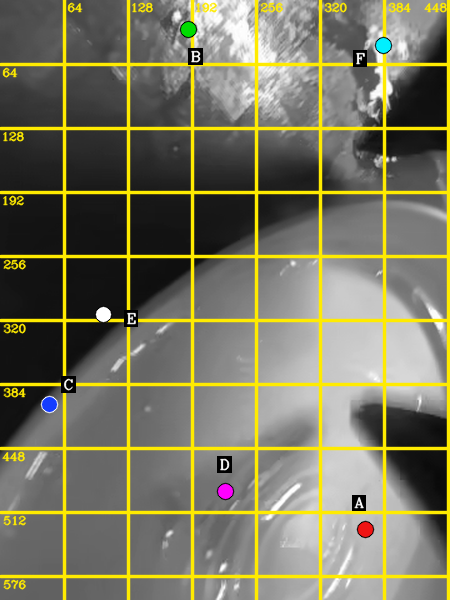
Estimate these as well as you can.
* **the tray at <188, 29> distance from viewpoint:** 74 millimetres
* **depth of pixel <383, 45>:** 101 millimetres
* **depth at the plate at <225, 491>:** 91 millimetres
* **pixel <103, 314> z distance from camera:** 74 millimetres
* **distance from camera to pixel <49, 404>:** 71 millimetres
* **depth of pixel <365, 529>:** 126 millimetres
